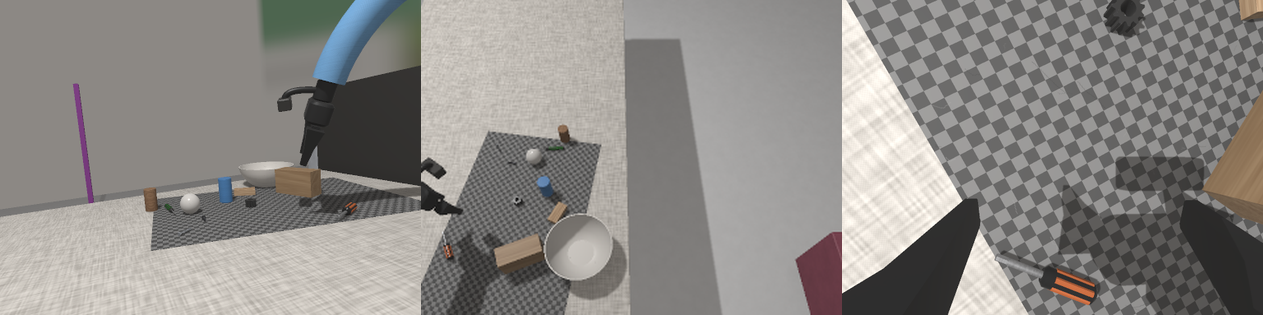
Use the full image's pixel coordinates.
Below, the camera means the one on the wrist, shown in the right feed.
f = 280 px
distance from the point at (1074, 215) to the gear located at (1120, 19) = 6.6 inches.
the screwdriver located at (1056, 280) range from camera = 9.0 inches.
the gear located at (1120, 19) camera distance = 8.9 inches.
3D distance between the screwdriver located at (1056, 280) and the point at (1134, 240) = 3.2 inches.
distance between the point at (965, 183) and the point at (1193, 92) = 8.7 inches.
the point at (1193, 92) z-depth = 10.2 inches.
